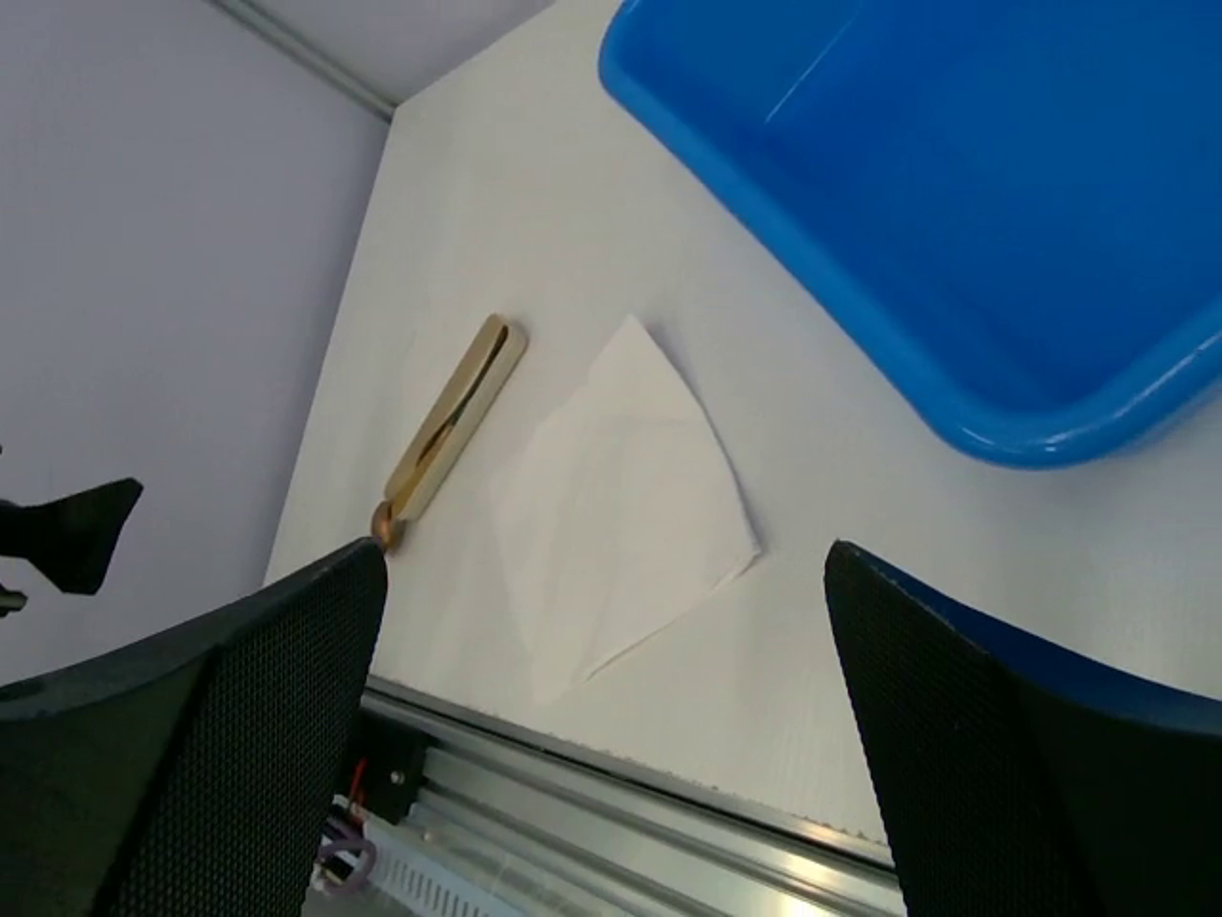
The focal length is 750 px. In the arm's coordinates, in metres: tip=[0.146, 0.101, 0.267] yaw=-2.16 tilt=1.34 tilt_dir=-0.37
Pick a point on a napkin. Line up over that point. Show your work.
Napkin: at (617, 507)
Spot straight below the gripper: (1002, 662)
Gap right in the image ≈ -0.223 m
Gap up in the image ≈ 0.117 m
Image right, in the arm's axes = (cos(yaw), sin(yaw)) = (cos(-2.16), sin(-2.16)) = (-0.556, -0.831)
Image up, in the arm's axes = (-sin(yaw), cos(yaw)) = (0.831, -0.556)
Move = gap right * image right + gap up * image up = -0.223 * (-0.556, -0.831) + 0.117 * (0.831, -0.556) = (0.221, 0.120) m
Goal = tip + move = (0.146, 0.101) + (0.221, 0.120) = (0.367, 0.221) m
Distance to move = sqrt(0.221^2 + 0.120^2) = 0.251 m
Lined up before the move (within 0.02 m)? 0.251 >= 0.02, so no
